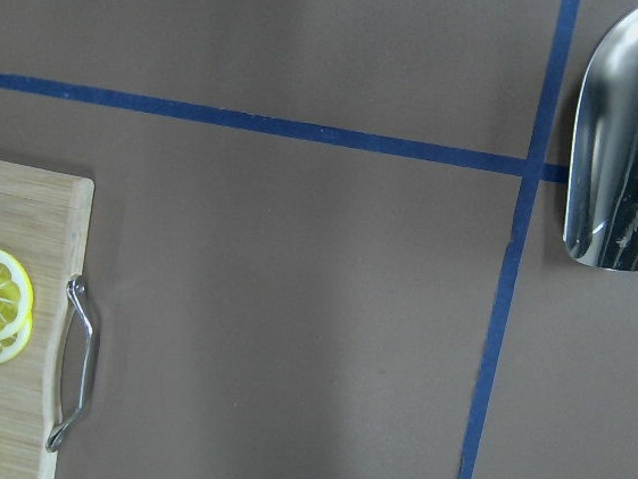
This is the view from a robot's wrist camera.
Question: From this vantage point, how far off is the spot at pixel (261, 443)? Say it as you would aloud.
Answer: Thirty-four centimetres

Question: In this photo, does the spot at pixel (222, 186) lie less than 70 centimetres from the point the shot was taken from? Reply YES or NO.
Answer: YES

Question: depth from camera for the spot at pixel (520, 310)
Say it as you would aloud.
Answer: Thirty-one centimetres

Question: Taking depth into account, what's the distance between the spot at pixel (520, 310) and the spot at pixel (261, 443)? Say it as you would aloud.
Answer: Nineteen centimetres

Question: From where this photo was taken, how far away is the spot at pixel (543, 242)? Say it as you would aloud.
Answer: Thirty-one centimetres

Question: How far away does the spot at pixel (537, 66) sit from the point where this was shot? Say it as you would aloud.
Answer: Thirty centimetres

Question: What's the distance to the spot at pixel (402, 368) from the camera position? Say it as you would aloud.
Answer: Thirty-three centimetres

